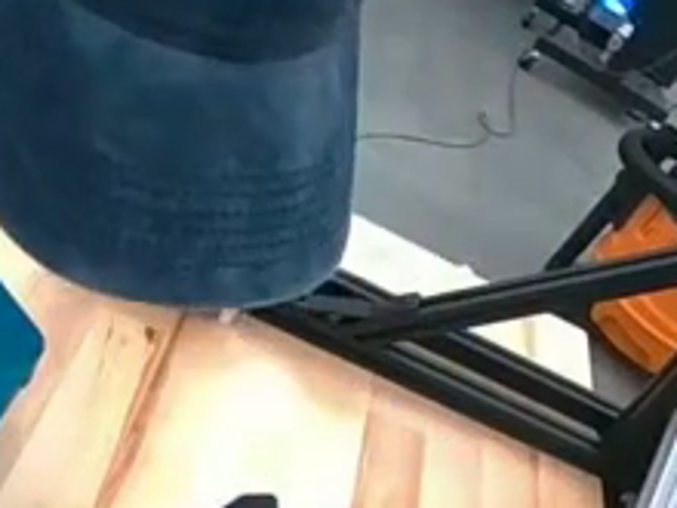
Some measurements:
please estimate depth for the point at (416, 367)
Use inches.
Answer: Estimated at 28.1 in.
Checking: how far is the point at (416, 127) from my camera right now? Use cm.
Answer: The camera is 323.1 cm from the point at (416, 127).
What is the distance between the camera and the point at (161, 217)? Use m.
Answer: Its depth is about 0.242 m.
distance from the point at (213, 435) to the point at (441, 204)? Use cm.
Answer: My estimate is 235.2 cm.
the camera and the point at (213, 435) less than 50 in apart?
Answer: Yes
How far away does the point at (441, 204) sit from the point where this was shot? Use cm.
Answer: That's 290.5 cm.
